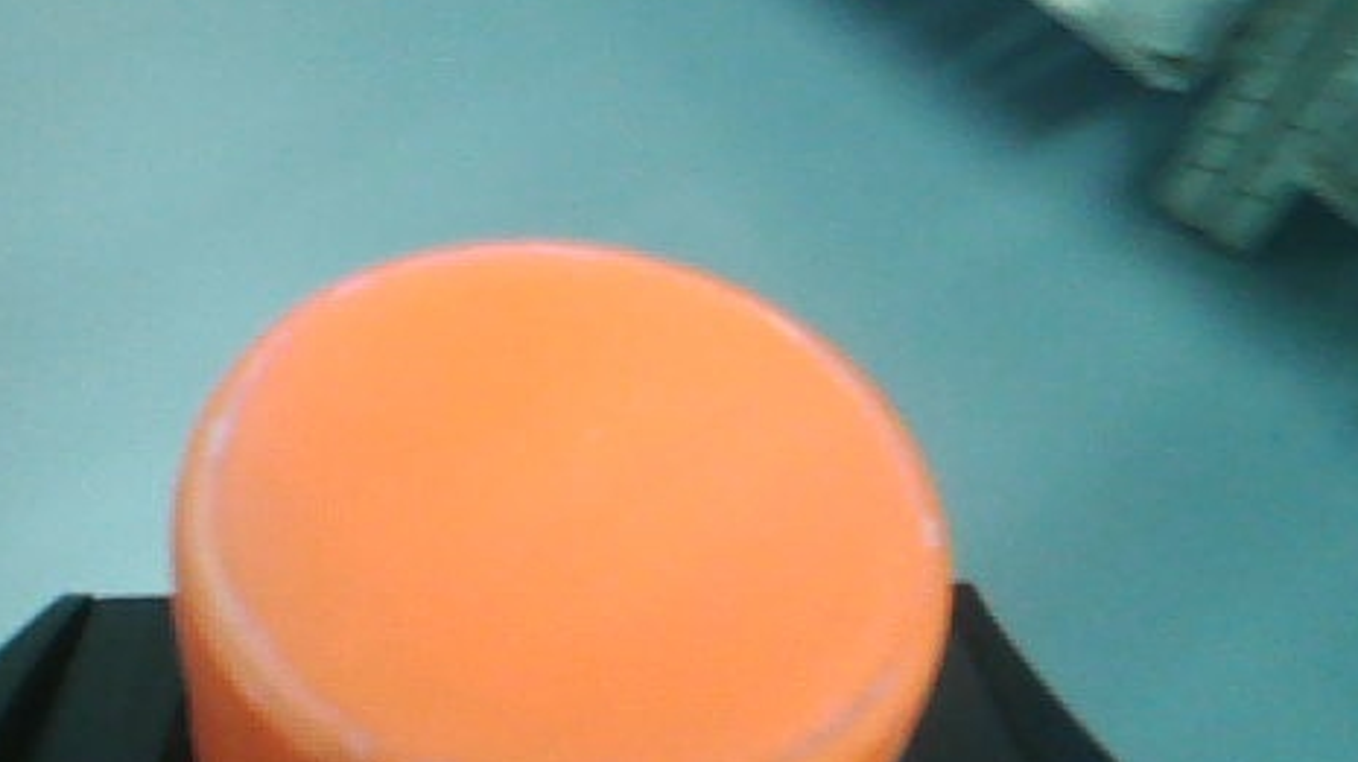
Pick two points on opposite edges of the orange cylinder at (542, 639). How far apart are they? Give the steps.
Real size ≈ 4.2 cm
Edge pixels: (179, 639), (941, 639)
Size in pixels = 941 - 179 = 762 px
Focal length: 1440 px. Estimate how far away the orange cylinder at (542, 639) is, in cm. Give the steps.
Distance = focal length × real size / size in pixels = 1440 × 4.2 / 762 = 7.9 cm
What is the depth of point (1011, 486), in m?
1.274
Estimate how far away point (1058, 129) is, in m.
1.588
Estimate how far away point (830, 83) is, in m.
1.758
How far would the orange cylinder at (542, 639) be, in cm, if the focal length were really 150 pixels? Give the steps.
Distance = focal length × real size / size in pixels = 150 × 4.2 / 762 = 0.8 cm
